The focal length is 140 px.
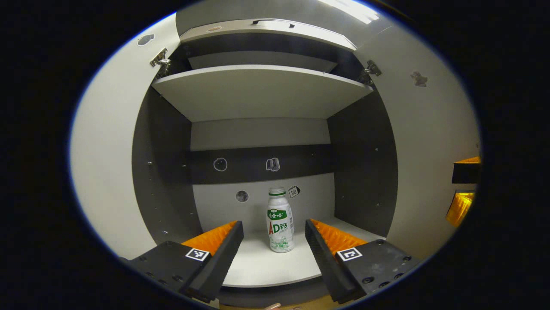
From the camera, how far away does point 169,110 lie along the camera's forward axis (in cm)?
23.9

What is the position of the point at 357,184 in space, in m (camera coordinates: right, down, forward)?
(0.250, 0.090, 0.352)

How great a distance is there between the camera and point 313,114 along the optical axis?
0.440 metres

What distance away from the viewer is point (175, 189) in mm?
262

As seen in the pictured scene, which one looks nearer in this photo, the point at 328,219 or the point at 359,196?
the point at 359,196

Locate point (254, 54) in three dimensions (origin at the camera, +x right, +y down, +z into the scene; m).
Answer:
(-0.059, -0.342, 0.292)

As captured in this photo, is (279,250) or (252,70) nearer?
(252,70)

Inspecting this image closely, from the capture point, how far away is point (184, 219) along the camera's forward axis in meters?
0.269

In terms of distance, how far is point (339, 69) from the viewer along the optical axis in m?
0.334

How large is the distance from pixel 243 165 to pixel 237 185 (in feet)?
0.236

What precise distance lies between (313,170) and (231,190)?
0.278 metres

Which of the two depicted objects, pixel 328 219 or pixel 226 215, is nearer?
pixel 226 215

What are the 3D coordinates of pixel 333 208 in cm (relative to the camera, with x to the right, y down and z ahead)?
(23.1, 22.5, 46.7)

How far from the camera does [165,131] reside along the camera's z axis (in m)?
0.234

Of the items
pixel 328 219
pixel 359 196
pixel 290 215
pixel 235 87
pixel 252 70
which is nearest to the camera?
pixel 252 70

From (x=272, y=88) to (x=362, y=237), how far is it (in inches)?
19.94

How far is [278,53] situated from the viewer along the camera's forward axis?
29.5cm

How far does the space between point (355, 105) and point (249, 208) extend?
48.4 centimetres

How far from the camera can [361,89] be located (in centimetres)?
25.1

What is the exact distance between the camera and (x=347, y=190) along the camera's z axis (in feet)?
1.309

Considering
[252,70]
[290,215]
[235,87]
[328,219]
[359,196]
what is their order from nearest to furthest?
[252,70]
[235,87]
[290,215]
[359,196]
[328,219]

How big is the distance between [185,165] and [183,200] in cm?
11.8

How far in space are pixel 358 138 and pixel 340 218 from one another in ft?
1.087
